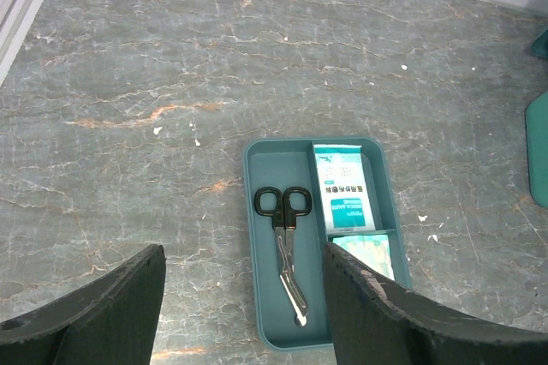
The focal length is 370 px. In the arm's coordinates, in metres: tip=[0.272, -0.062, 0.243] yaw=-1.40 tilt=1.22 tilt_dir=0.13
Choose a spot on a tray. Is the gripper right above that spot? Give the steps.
Tray: at (280, 166)
Going straight down, the gripper lands at: (219, 303)
Gap right in the image ≈ 0.066 m
Gap up in the image ≈ 0.148 m
Image right, in the arm's axes = (cos(yaw), sin(yaw)) = (cos(-1.40), sin(-1.40)) = (0.170, -0.985)
Image up, in the arm's axes = (-sin(yaw), cos(yaw)) = (0.985, 0.170)
Move = gap right × image right + gap up × image up = 0.066 × (0.170, -0.985) + 0.148 × (0.985, 0.170) = (0.157, -0.040) m
Goal = tip + move = (0.272, -0.062) + (0.157, -0.040) = (0.429, -0.102) m
Length of the move = √(0.157² + (-0.040)²) = 0.162 m
Lined up (within 0.02 m)? 0.162 ≥ 0.02, so no
